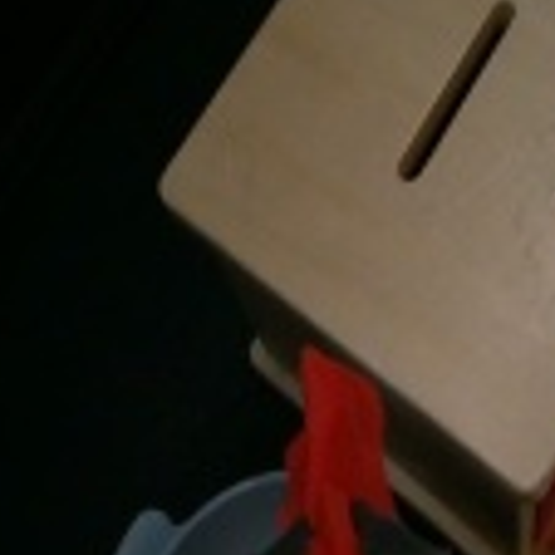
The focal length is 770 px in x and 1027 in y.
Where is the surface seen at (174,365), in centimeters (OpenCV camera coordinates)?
(-5.7, 3.7, 42.8)

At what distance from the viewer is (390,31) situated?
0.986 feet

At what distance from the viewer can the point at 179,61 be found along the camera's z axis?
51.8 cm

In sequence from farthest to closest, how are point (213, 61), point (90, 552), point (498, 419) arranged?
1. point (213, 61)
2. point (90, 552)
3. point (498, 419)

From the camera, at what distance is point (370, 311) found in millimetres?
258

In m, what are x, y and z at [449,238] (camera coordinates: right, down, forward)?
(0.057, -0.010, 0.259)

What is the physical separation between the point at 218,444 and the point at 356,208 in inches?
6.34

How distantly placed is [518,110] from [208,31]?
0.291m

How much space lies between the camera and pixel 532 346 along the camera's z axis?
235mm

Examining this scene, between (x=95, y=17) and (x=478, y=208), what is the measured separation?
35.2cm

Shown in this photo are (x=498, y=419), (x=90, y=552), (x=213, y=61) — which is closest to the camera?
(x=498, y=419)

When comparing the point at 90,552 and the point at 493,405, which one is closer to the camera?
the point at 493,405

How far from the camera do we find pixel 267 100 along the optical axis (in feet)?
1.008

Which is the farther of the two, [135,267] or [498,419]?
[135,267]

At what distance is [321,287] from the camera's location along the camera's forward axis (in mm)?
268

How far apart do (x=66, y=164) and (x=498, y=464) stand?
1.198 feet

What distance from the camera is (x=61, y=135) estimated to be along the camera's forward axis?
52.4 cm

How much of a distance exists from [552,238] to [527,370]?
3.6cm

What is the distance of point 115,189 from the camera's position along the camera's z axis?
493 millimetres

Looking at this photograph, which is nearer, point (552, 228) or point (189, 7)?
point (552, 228)

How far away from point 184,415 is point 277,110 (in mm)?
159

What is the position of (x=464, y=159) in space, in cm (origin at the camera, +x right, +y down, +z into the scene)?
(6.4, -3.0, 26.9)

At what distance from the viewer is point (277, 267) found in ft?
0.911
